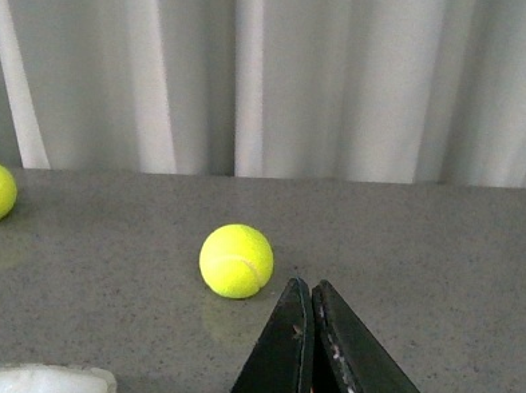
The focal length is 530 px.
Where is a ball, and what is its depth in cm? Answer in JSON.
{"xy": [236, 255], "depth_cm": 47.6}
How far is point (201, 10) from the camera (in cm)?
61.7
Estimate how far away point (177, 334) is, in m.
0.47
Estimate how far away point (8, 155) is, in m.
0.75
